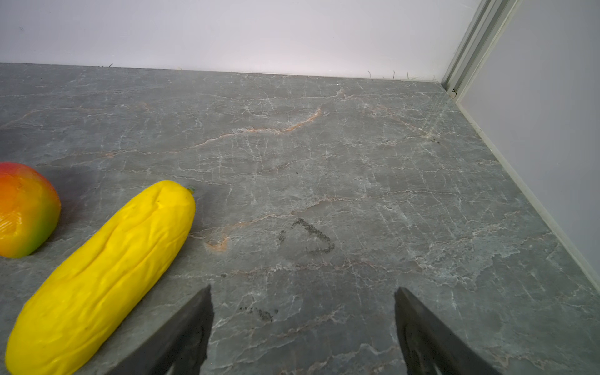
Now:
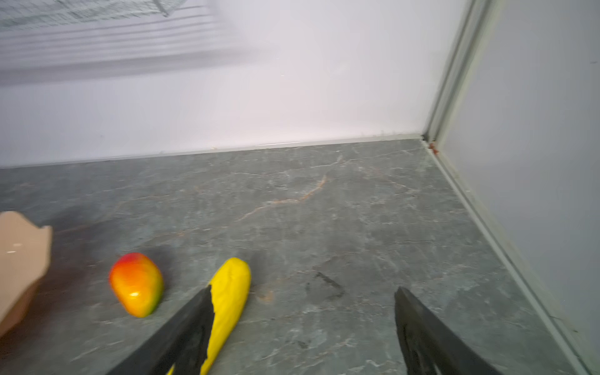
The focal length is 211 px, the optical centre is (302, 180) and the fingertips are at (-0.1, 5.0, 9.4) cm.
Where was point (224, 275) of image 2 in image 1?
[146, 200]
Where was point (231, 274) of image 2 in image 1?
[157, 200]
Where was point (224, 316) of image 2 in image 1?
[135, 261]
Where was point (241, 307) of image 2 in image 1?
[171, 254]
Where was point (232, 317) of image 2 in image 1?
[152, 265]
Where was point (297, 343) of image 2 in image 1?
[257, 312]
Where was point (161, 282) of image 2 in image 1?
[56, 210]
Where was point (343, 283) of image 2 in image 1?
[333, 235]
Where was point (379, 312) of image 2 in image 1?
[382, 276]
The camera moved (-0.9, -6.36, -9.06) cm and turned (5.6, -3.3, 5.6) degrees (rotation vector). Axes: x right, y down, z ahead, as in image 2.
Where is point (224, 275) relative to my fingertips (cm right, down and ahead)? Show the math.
Same point in image 1: (146, 200)
Lens distortion: small
Without the rotation = (146, 200) rotated by (-5.6, 3.3, -5.6) degrees = (165, 234)
Shift in x = 165 - 224 = -59 px
Pixels from centre = 165 - 302 = -137 px
Depth = (focal length × move right - pixels from centre × move ahead) / shift = (211 × (-0.9) - (-137) × (-9.06)) / (-59) = (-189.9 - 1241.22) / (-59) = -1431.12 / (-59) = 24.3 cm
Right of the camera ≈ -9.0 cm
Down from the camera ≈ 10.3 cm
Offset = (right, down, depth) - fingertips = (-9.0, 10.3, 24.3) - (-0.1, 5.0, 9.4) = (-8.9, 5.3, 14.9) cm
Would the fingertips close on that exact spot? no
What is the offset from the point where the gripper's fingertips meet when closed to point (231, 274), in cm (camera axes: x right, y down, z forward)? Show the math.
Same point in image 1: (157, 200)
Lens distortion: small
Without the rotation = (157, 200) rotated by (-5.6, 3.3, -5.6) degrees = (175, 233)
Shift in x = 175 - 231 = -56 px
Pixels from centre = 175 - 302 = -127 px
Depth = (focal length × move right - pixels from centre × move ahead) / shift = (211 × (-0.9) - (-127) × (-9.06)) / (-56) = (-189.9 - 1150.62) / (-56) = -1340.52 / (-56) = 23.9 cm
Right of the camera ≈ -8.1 cm
Down from the camera ≈ 10.0 cm
Offset = (right, down, depth) - fingertips = (-8.1, 10.0, 23.9) - (-0.1, 5.0, 9.4) = (-8.0, 5.0, 14.5) cm
Would the fingertips close on that exact spot? no
